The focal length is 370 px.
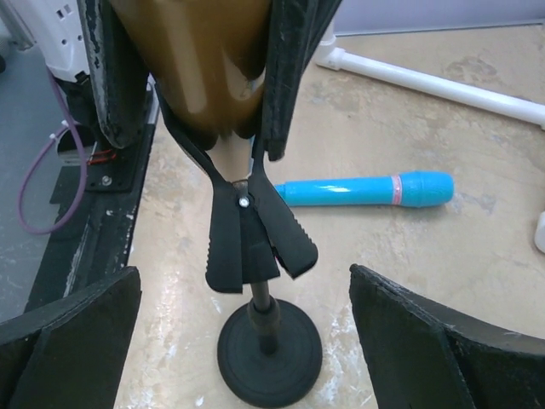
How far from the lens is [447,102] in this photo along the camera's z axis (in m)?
0.574

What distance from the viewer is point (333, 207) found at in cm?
48.6

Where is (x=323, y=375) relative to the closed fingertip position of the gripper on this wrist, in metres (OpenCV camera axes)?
(0.063, 0.148, 0.235)

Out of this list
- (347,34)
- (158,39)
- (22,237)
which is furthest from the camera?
(347,34)

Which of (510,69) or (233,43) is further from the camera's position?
(510,69)

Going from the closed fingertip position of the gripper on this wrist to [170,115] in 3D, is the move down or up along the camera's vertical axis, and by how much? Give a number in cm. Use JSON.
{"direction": "up", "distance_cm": 5.7}

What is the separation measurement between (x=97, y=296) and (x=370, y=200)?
1.320 ft

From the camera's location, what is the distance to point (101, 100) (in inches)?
3.35

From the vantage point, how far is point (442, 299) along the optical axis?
41.9 cm

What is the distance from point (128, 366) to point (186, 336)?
7.0cm

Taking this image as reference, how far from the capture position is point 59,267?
447 millimetres

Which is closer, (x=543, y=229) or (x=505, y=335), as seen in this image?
(x=505, y=335)

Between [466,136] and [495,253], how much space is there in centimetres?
17.9

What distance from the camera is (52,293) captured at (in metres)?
0.429

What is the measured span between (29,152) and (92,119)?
163mm

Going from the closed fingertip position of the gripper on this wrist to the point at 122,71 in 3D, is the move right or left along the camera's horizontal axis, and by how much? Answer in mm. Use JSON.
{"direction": "left", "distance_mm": 24}

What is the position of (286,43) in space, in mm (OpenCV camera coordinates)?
(3, -35, 80)

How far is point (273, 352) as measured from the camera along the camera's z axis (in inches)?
15.09

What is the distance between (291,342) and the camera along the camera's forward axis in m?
0.390

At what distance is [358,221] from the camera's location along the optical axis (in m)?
0.475

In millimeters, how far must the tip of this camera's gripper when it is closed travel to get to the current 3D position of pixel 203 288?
305

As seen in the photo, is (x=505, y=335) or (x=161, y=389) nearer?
(x=505, y=335)

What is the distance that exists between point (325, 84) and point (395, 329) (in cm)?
55.6

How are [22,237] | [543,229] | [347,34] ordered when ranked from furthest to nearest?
1. [347,34]
2. [22,237]
3. [543,229]

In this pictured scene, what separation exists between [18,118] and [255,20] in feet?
2.192

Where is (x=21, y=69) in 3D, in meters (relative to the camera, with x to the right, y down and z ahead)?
(-0.466, -0.251, 0.654)

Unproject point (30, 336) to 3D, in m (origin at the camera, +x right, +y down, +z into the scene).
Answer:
(-0.050, 0.027, 0.071)
